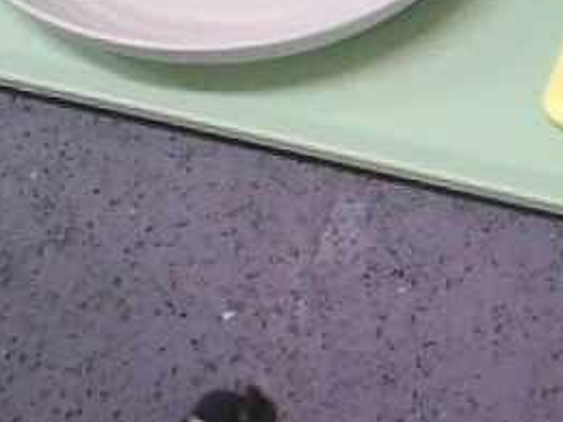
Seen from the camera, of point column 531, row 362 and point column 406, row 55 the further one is point column 406, row 55.
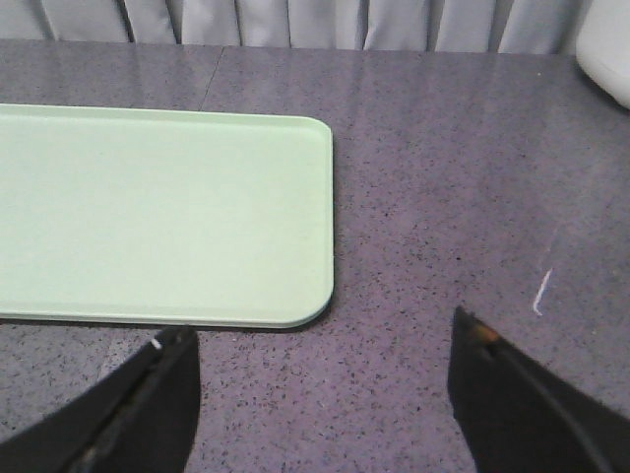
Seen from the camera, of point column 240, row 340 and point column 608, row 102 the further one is point column 608, row 102.
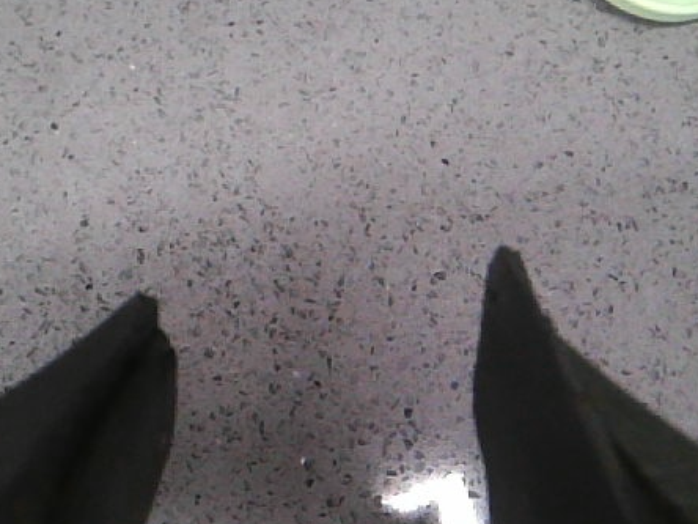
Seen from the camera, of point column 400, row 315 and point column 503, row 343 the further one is point column 400, row 315.
